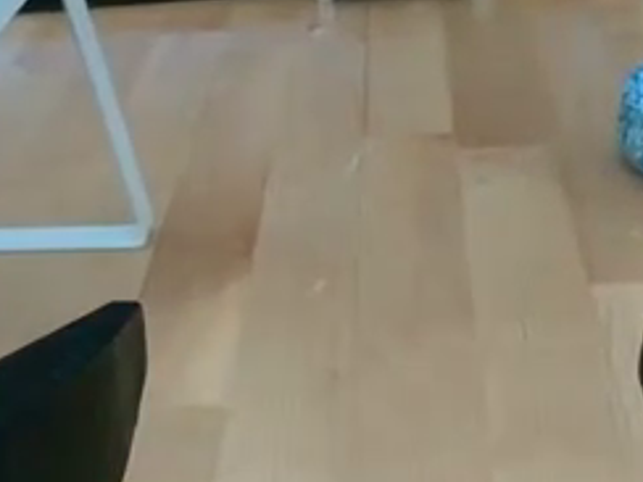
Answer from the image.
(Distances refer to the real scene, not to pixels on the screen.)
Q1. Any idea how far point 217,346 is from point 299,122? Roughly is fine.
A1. Approximately 16cm.

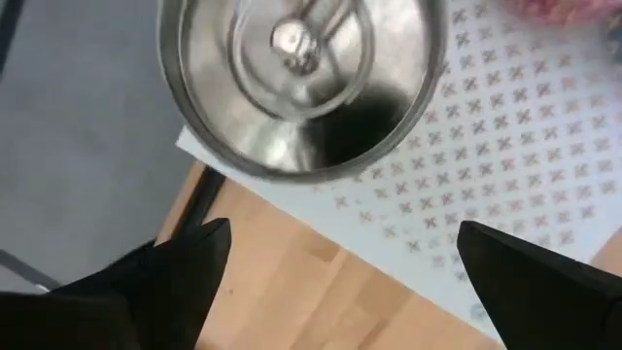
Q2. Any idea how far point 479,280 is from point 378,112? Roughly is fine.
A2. Approximately 10cm.

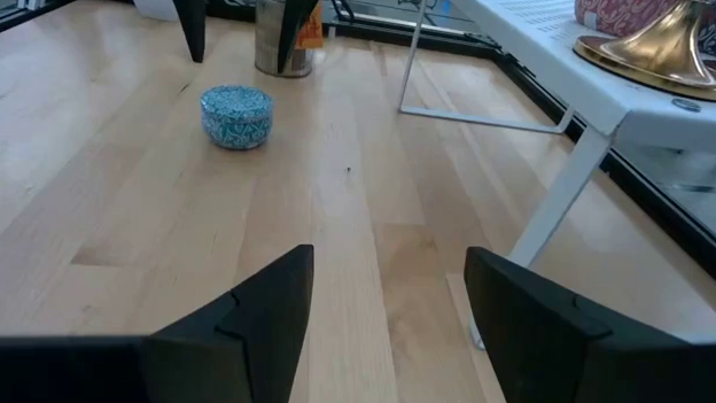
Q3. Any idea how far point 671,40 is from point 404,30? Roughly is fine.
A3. Approximately 59cm.

